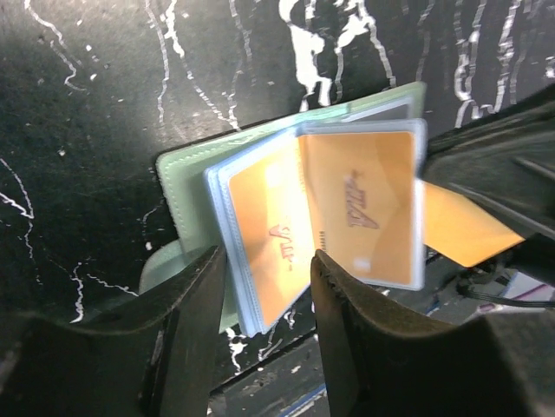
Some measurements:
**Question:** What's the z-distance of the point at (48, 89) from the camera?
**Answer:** Around 11.3 cm.

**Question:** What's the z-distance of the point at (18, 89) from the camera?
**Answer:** Around 10.9 cm.

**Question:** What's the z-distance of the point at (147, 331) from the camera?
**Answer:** Around 5.9 cm.

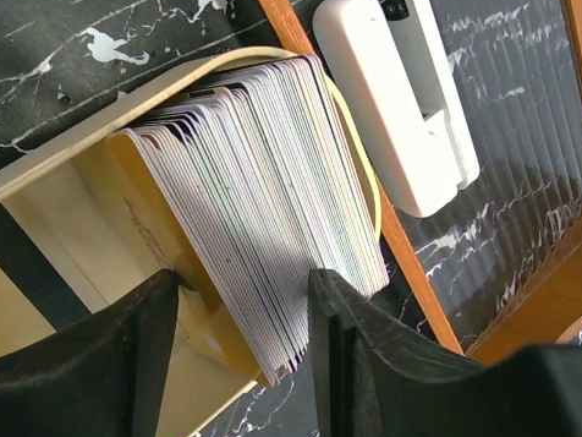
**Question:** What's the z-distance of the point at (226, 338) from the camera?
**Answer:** Around 15.1 cm.

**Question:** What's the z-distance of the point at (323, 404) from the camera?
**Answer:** Around 11.1 cm.

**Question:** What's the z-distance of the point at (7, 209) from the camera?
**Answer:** Around 14.9 cm.

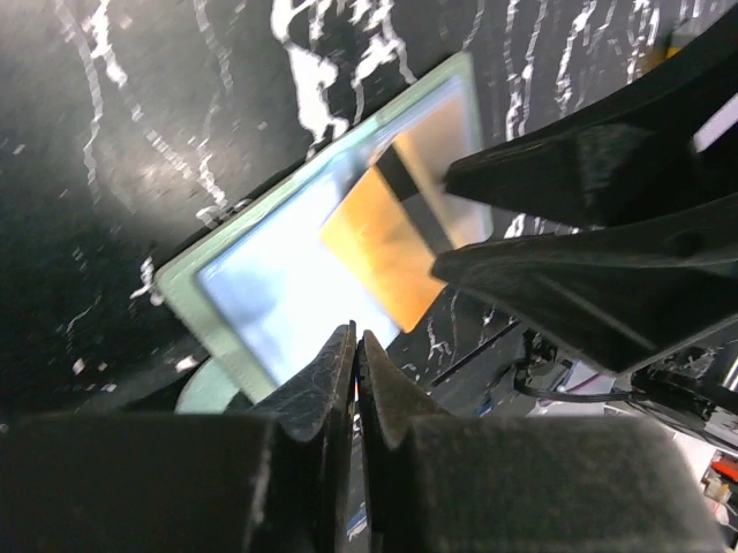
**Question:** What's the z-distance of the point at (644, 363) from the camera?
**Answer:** Around 15.6 cm.

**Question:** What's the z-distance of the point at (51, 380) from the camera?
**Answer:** Around 13.0 cm.

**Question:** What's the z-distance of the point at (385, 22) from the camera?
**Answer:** Around 16.5 cm.

